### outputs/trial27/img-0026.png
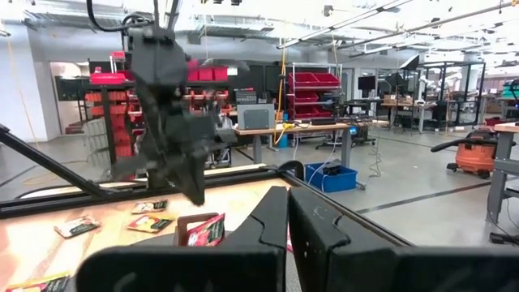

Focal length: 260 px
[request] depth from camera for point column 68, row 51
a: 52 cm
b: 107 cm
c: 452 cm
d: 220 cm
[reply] c: 452 cm
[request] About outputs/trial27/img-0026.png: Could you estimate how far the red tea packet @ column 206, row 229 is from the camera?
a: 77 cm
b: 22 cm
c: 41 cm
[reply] c: 41 cm
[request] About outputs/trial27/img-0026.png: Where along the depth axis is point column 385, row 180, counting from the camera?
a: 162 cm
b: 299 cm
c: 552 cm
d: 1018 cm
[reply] b: 299 cm
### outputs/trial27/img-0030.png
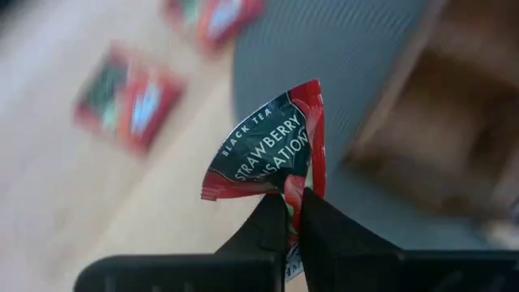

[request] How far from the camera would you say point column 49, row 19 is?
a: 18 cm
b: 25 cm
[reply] b: 25 cm
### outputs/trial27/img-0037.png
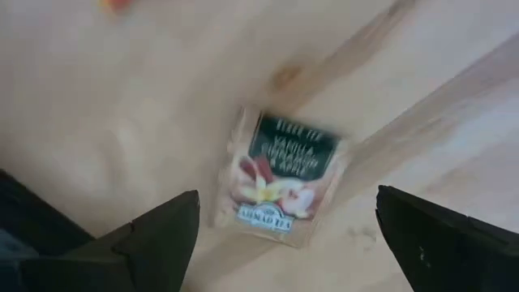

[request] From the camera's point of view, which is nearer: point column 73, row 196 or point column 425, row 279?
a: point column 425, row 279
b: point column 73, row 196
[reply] a: point column 425, row 279
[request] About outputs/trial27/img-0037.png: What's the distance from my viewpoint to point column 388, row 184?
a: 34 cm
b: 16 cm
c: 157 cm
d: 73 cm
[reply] b: 16 cm
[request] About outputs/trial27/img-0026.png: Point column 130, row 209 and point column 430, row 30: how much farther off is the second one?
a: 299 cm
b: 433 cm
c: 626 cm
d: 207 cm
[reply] b: 433 cm
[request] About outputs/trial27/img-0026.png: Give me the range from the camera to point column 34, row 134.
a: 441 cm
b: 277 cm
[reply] a: 441 cm
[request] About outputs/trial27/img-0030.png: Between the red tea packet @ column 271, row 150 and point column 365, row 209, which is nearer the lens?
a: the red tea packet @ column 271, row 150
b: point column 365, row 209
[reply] a: the red tea packet @ column 271, row 150
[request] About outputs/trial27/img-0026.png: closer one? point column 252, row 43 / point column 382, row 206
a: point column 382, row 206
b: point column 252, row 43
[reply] a: point column 382, row 206
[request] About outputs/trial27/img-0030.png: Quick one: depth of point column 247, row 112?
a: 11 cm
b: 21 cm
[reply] b: 21 cm
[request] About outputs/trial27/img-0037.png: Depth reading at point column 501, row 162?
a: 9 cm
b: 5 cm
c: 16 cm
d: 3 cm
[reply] c: 16 cm
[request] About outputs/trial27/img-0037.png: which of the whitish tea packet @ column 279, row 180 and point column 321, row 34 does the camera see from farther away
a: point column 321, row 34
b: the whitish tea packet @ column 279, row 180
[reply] b: the whitish tea packet @ column 279, row 180
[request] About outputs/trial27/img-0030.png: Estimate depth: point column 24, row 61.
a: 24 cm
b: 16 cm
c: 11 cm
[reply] a: 24 cm
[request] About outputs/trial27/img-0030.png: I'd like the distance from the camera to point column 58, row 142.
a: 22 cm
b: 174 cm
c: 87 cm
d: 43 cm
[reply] a: 22 cm
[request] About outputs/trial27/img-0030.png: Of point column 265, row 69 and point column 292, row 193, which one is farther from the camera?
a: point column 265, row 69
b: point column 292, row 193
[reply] a: point column 265, row 69
